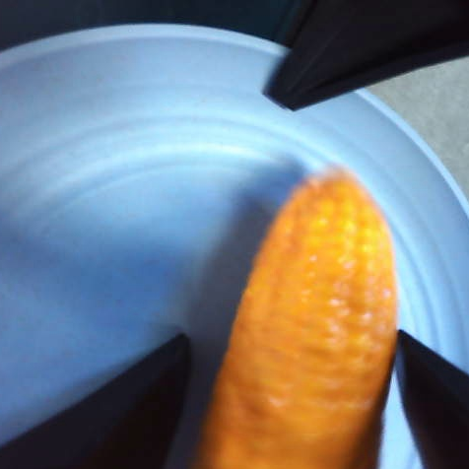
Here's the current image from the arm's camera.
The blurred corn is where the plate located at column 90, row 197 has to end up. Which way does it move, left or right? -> Right
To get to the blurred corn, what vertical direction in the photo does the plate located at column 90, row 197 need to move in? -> Down
